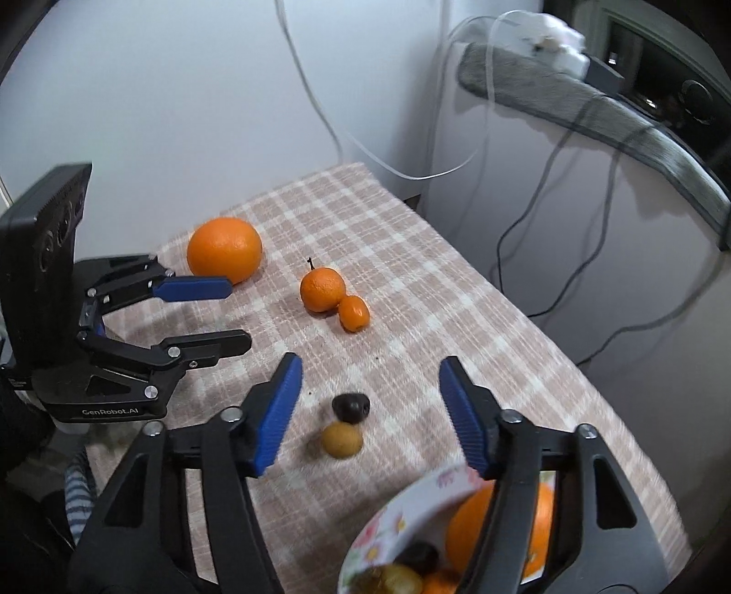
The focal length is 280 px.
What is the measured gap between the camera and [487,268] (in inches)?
19.03

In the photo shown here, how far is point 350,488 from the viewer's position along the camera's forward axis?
0.501 feet

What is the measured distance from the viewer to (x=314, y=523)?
13.5 cm

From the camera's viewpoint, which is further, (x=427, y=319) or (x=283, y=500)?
(x=427, y=319)

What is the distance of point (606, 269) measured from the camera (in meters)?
0.276

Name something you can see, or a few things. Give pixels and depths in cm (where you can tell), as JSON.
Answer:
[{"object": "stem", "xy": [310, 263]}, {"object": "big orange", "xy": [224, 249], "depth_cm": 21.5}, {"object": "floral plate", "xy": [410, 507], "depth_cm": 12.3}, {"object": "brown kiwi-like fruit", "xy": [341, 440], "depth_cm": 15.5}, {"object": "smaller mandarin", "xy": [353, 314], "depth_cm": 21.4}, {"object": "dark plum", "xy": [350, 406], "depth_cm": 16.9}]

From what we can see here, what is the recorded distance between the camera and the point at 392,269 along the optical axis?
0.261 meters

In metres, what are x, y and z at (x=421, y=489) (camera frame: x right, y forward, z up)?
(0.029, 0.127, -0.112)

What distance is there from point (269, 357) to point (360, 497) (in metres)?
0.127

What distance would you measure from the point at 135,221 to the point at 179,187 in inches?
2.80

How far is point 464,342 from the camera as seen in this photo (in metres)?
0.217

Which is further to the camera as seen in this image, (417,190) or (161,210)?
(417,190)

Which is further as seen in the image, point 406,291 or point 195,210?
point 195,210

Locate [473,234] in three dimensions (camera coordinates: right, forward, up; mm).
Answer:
(190, 478, 100)

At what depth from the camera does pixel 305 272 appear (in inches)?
10.22

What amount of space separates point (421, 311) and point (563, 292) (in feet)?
0.922

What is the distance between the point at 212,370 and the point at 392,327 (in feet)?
0.503

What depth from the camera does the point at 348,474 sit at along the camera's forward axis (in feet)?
0.521
